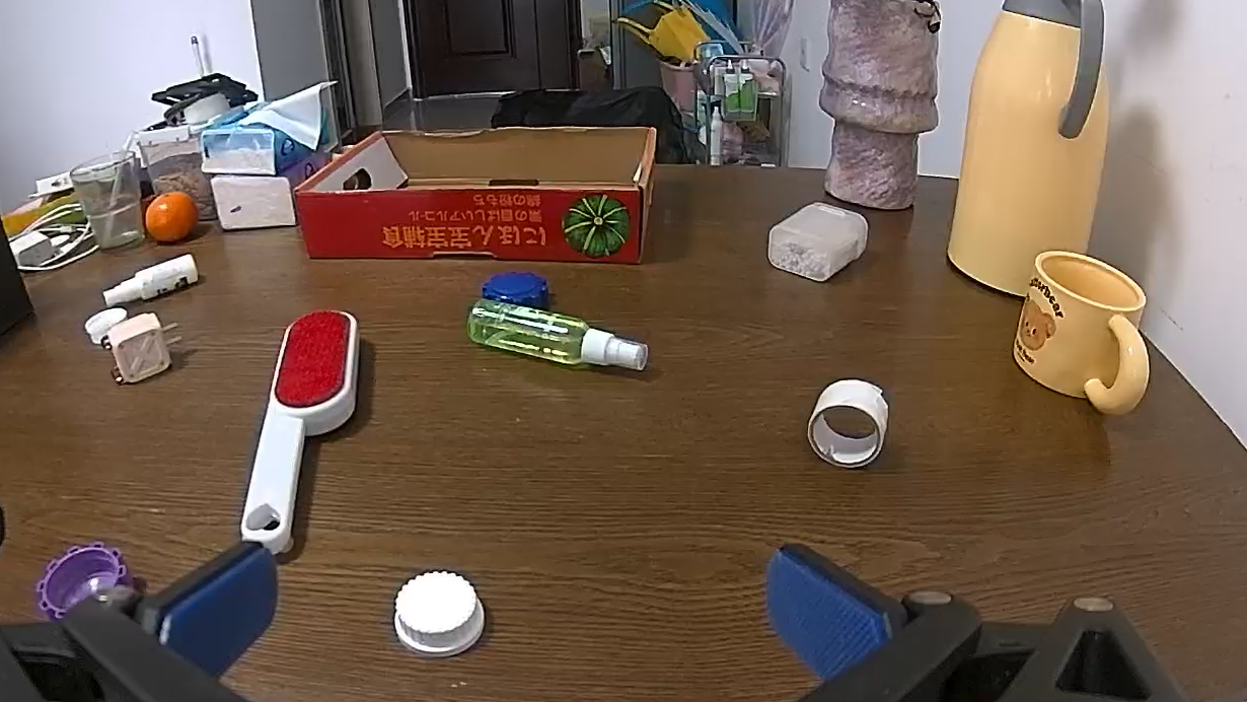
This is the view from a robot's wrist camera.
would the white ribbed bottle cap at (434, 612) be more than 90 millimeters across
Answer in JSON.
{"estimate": false}

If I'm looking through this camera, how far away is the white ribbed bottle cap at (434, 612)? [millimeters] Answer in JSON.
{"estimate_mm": 323}

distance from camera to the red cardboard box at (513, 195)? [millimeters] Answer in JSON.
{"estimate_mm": 638}

